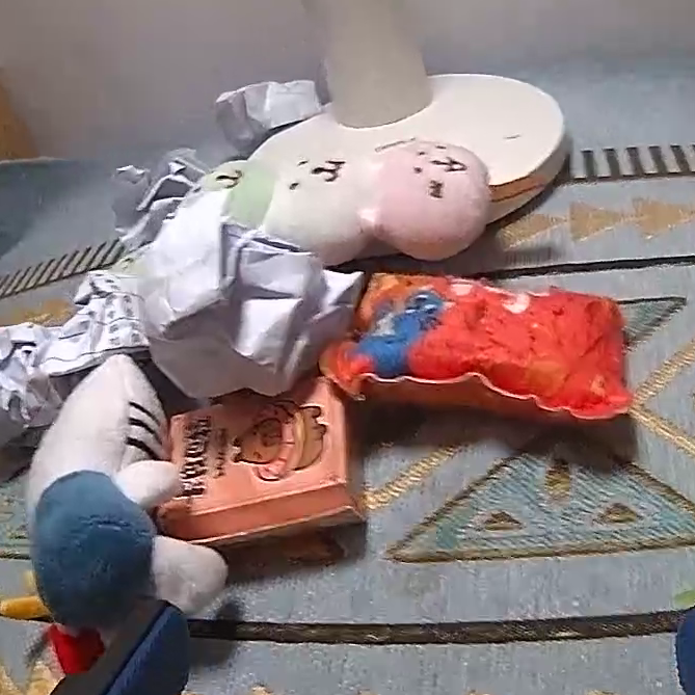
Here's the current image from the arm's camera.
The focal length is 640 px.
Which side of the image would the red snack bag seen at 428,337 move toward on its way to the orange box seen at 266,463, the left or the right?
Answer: left
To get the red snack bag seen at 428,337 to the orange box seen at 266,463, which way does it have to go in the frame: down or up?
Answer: down
